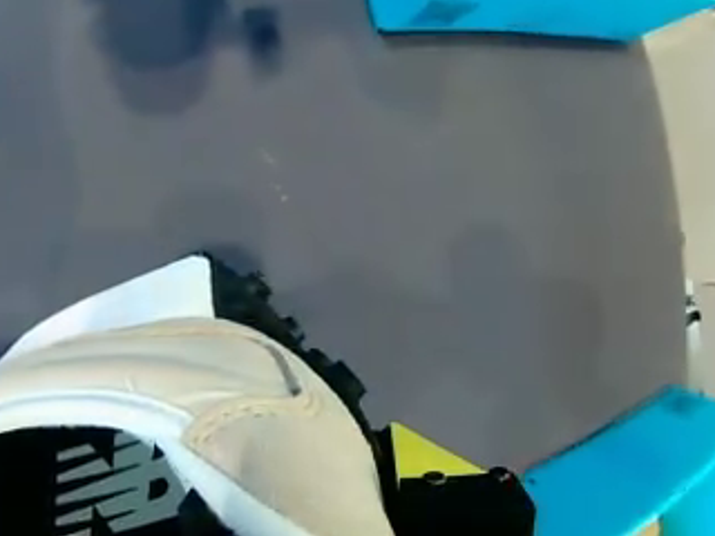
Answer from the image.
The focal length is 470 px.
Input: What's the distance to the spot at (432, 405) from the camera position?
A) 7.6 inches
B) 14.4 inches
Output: B
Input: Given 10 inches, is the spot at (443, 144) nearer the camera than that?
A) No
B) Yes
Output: A
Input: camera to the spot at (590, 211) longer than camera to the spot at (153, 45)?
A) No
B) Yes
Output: B
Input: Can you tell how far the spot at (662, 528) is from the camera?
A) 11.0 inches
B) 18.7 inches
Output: B
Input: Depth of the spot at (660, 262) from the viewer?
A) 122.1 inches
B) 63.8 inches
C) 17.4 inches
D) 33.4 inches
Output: C
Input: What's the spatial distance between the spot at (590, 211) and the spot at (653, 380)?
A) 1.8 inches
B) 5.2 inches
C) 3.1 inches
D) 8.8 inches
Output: D
